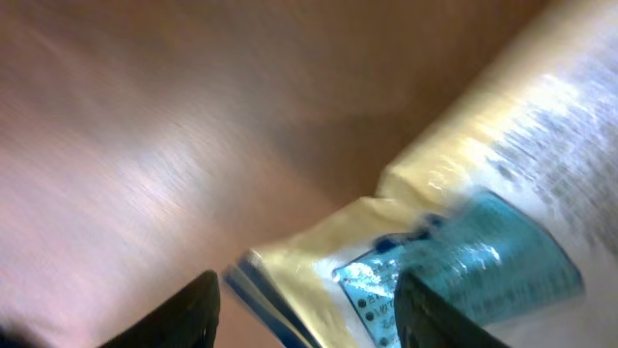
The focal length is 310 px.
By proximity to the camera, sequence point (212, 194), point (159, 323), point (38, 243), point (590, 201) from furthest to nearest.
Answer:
point (38, 243) > point (212, 194) > point (590, 201) > point (159, 323)

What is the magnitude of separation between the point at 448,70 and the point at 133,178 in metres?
0.162

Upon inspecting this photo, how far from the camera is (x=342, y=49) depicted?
11.3 centimetres

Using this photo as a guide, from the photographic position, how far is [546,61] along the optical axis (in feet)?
0.302

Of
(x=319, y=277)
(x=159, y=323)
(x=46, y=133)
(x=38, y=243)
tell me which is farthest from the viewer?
(x=38, y=243)

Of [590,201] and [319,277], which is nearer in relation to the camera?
[590,201]

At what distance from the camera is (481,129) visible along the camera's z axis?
0.100 metres

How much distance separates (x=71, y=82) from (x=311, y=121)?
5.40 inches

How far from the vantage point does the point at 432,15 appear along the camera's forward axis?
0.329ft

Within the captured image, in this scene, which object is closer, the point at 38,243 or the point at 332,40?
the point at 332,40

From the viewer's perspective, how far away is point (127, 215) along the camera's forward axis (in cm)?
18.3

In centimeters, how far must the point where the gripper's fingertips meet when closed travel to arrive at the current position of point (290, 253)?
4.9

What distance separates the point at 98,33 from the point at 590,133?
201mm

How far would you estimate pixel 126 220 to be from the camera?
0.185 m

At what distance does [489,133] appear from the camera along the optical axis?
0.099 meters

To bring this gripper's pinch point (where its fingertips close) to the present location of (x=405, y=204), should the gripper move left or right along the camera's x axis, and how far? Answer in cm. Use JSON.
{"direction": "right", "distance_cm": 3.7}

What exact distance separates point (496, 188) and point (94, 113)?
0.629 ft

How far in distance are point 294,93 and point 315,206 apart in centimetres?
4.8

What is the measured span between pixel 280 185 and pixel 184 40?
75 millimetres

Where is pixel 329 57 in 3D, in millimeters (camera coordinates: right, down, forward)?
(9, -43, 115)

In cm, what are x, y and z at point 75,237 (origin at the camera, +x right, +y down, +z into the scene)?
(-15.5, 4.3, 20.9)

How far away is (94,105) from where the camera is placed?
0.543 ft

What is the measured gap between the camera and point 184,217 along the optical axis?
0.167m

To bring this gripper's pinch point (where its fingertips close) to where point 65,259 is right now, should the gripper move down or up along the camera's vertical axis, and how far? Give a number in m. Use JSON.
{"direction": "down", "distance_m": 0.027}

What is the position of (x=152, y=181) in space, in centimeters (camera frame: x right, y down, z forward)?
(-8.3, 0.4, 16.7)

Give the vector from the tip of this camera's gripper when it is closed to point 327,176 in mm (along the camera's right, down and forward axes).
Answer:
(9, -33, 35)
